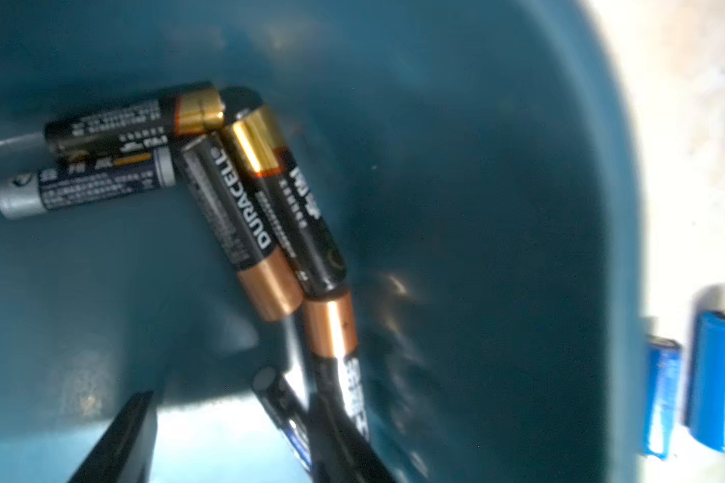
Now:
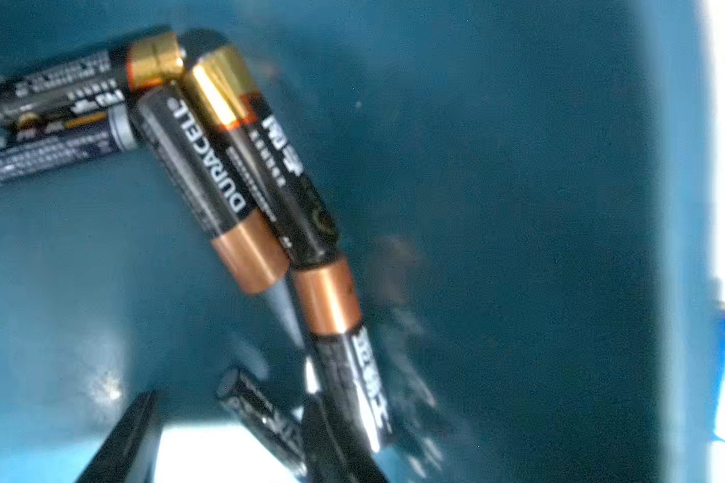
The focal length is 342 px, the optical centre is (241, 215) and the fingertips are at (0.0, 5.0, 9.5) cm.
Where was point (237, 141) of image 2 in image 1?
[266, 187]
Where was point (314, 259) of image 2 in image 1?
[324, 291]
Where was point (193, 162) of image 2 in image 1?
[227, 203]
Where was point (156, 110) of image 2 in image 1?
[200, 158]
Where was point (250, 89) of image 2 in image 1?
[280, 144]
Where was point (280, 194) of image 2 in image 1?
[301, 234]
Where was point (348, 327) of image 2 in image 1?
[345, 353]
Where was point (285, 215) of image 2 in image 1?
[303, 252]
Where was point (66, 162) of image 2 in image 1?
[111, 196]
